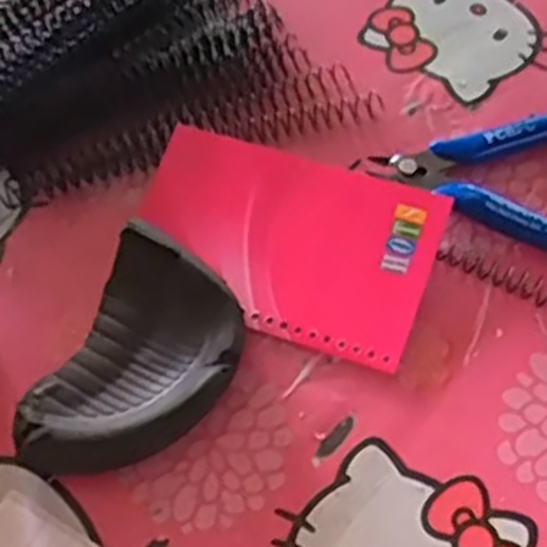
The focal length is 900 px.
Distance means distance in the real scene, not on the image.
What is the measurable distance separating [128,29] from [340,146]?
122 millimetres

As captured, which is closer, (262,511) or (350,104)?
(262,511)

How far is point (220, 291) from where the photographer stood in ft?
1.180

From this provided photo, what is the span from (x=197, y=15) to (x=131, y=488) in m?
0.233

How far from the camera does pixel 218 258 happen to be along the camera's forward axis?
0.384 metres

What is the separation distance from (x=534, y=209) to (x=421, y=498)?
5.53 inches

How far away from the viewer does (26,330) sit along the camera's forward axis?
38.5cm

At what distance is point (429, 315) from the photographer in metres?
0.371

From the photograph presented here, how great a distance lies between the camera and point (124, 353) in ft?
1.192

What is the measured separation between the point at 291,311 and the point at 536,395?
0.338 feet

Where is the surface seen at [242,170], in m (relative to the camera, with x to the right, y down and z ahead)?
(-0.013, -0.045, 0.393)

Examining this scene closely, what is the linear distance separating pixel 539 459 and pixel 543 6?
235 millimetres

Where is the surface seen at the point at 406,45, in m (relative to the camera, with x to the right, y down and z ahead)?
(0.066, -0.114, 0.445)

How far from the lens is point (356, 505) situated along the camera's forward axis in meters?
0.337

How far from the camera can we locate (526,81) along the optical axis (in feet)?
1.408

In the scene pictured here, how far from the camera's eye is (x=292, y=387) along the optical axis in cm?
36.1

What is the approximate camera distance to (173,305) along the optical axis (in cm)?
36.5

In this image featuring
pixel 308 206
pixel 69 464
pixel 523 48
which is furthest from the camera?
pixel 523 48

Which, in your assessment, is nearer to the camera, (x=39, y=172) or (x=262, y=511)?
(x=262, y=511)

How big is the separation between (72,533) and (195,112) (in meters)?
0.200

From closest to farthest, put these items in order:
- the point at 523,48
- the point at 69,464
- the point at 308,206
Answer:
the point at 69,464 < the point at 308,206 < the point at 523,48

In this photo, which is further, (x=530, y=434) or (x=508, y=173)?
(x=508, y=173)

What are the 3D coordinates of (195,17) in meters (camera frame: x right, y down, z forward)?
(-0.039, -0.127, 0.445)
